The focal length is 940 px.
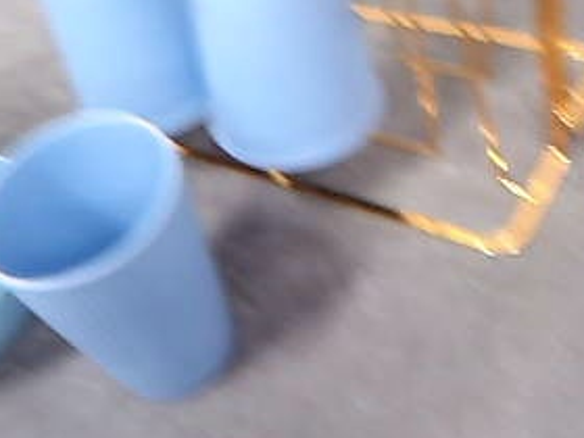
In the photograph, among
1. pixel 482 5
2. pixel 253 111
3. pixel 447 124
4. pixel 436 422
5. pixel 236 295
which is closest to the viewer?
pixel 436 422

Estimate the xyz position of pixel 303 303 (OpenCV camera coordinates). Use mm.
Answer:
(5, 38, 421)

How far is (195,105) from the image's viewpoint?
45.1 cm

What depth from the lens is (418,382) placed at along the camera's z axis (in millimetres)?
382

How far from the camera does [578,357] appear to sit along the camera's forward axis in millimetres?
370

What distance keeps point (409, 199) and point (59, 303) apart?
0.180 meters

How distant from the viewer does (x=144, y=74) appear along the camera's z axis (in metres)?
0.432

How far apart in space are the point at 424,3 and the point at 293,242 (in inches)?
6.85

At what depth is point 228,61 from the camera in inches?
15.32

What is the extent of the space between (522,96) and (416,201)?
0.079m

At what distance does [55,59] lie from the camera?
0.594 m

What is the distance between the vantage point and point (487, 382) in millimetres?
374

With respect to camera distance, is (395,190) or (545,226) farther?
(395,190)

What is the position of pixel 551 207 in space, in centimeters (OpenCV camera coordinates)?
(11.4, -0.5, 41.8)

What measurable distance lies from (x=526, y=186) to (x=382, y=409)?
0.124 meters

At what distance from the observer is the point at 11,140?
0.552 m

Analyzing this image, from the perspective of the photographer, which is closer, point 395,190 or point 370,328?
point 370,328

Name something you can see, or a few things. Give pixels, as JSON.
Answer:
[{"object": "upright cup", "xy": [105, 253]}]
